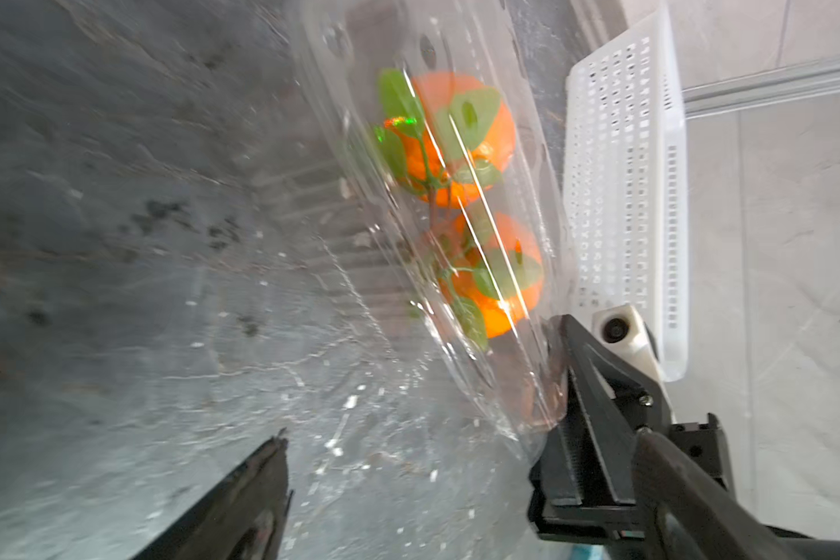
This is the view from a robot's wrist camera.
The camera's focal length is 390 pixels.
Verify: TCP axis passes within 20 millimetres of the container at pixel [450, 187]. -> no
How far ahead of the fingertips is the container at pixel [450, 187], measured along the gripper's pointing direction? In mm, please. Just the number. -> 84
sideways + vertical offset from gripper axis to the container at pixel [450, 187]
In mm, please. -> 5 left, then 40 up
